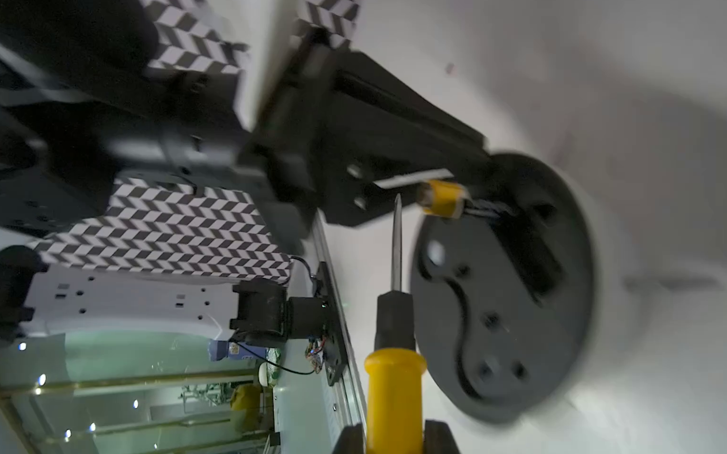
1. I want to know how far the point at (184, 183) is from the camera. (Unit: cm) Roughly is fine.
15 centimeters
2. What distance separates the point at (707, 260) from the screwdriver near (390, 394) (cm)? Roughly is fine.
13 centimeters
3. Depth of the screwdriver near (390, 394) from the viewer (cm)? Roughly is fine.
8 centimeters
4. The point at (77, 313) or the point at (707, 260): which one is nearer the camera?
the point at (707, 260)
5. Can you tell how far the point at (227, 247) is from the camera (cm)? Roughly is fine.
71 centimeters
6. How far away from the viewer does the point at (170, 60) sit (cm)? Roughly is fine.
50 centimeters
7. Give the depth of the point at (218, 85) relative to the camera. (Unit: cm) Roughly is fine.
14 centimeters
